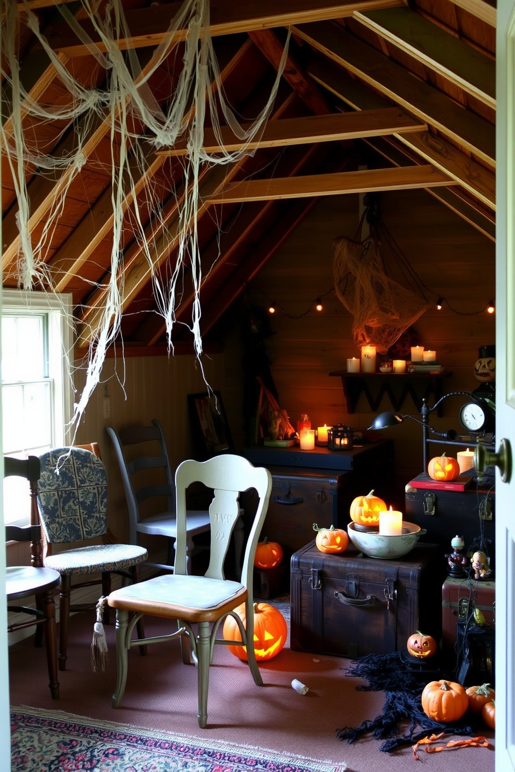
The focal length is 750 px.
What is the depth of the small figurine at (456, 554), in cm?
310.5
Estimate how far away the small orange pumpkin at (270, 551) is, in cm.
408.6
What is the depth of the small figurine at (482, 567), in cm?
303.5
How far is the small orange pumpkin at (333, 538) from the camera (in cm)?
344.5
